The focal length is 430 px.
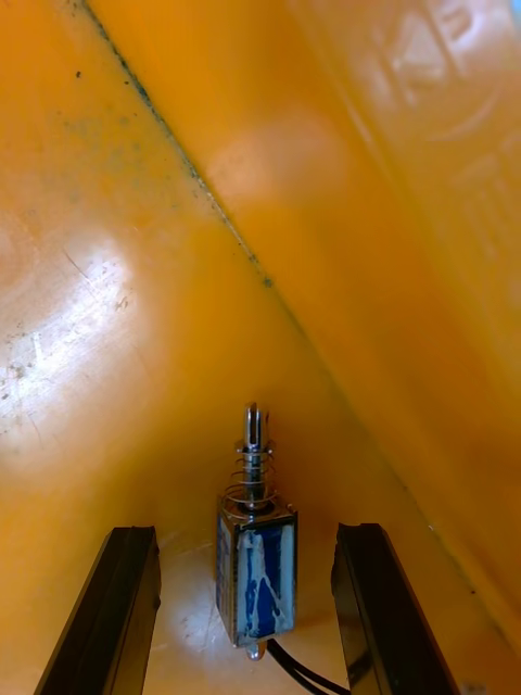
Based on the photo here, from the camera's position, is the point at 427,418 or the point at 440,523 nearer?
the point at 427,418

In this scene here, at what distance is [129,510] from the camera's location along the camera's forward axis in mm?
105

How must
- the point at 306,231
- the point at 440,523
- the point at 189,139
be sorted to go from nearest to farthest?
the point at 306,231
the point at 189,139
the point at 440,523

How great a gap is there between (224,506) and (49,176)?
0.273 ft

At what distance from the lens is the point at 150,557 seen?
0.094 metres

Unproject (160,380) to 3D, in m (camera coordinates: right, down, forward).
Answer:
(-0.021, 0.010, 0.101)

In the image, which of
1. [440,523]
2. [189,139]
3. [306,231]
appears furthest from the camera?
[440,523]

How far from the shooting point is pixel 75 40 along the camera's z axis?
3.48 inches

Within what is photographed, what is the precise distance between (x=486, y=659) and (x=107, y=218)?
16.1 cm

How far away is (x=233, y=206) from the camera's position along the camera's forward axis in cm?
8.7

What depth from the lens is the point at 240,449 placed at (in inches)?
3.96

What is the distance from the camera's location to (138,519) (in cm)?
10.5

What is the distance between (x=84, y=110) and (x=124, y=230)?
0.026 metres

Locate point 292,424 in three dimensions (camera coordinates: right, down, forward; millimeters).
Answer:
(11, 22, 106)

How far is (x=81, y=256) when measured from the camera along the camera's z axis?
0.095 metres

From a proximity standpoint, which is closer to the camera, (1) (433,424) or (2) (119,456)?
(1) (433,424)

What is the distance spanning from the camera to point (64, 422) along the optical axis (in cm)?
10.0

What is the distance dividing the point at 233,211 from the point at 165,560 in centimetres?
8.7

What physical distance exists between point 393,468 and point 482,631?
0.061m

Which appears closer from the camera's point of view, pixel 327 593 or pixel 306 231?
pixel 306 231

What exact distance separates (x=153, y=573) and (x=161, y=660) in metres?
0.036

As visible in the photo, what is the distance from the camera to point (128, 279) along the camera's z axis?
3.80 inches

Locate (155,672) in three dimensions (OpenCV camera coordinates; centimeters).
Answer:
(-2.5, 9.0, 11.2)
